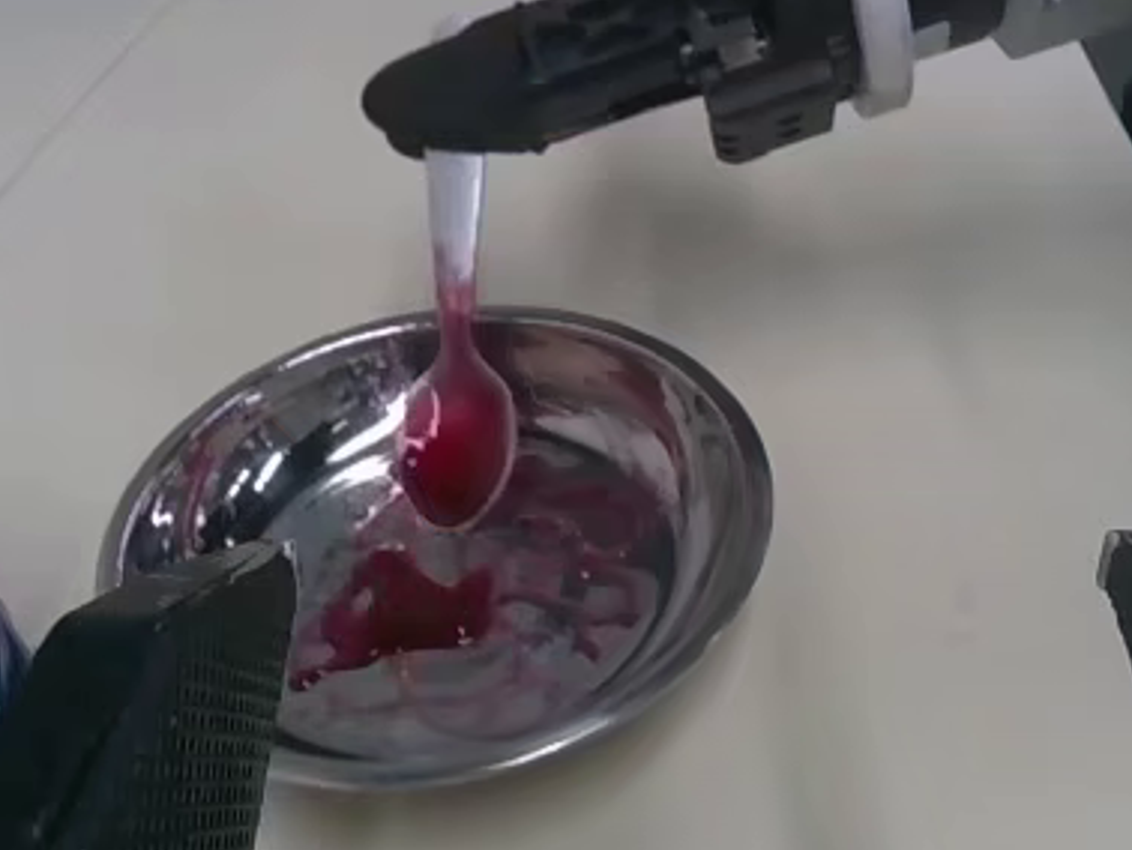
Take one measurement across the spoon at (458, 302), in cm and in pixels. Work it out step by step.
Actual span ≈ 8.0 cm
Edges: (458, 154), (458, 528)
Span in pixels = 528 − 154 = 374 px
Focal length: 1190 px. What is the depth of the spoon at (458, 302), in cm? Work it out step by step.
Depth = focal length × actual span / span in pixels = 1190 × 8.0 / 374 = 25.5 cm
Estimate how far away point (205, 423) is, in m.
0.263
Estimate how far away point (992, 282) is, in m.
0.324
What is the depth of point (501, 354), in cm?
27.1
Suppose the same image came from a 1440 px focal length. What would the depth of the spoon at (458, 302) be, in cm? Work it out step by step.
Depth = focal length × actual span / span in pixels = 1440 × 8.0 / 374 = 30.8 cm
